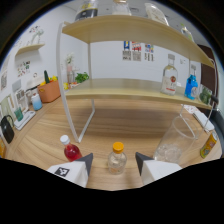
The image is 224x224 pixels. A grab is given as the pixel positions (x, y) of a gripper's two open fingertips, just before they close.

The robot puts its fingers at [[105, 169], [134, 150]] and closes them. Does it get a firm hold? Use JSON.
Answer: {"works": true}

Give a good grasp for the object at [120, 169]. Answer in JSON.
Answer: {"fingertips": [[102, 157], [132, 158]]}

